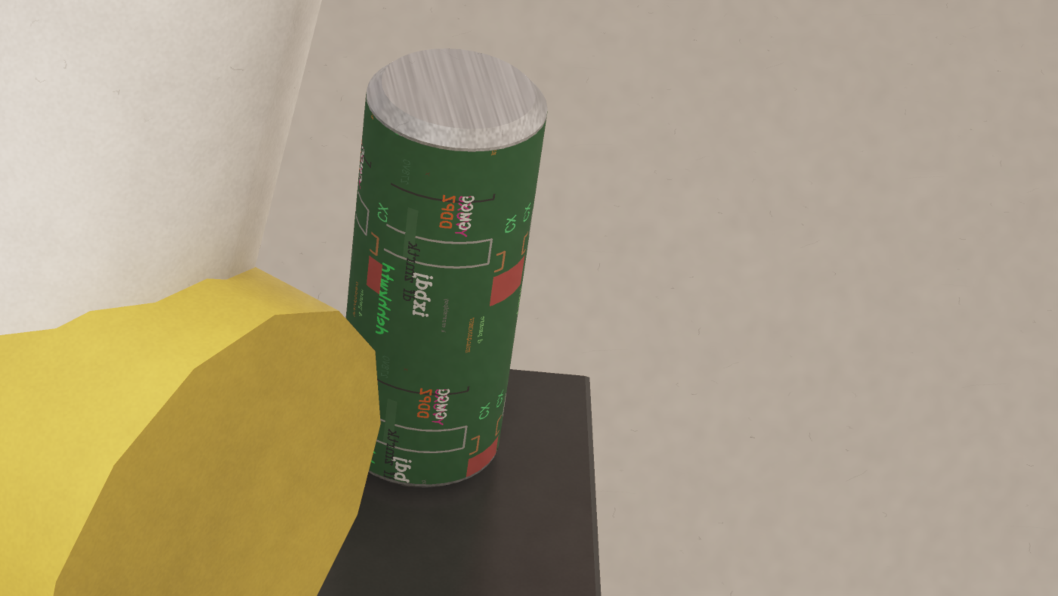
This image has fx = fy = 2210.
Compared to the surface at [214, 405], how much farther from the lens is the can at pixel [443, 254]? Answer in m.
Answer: 0.24 m.
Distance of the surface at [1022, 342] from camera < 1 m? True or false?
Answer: False.
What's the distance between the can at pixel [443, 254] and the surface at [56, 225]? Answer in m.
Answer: 0.26 m.
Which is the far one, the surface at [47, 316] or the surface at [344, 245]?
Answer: The surface at [344, 245].
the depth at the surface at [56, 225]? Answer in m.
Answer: 0.39 m.
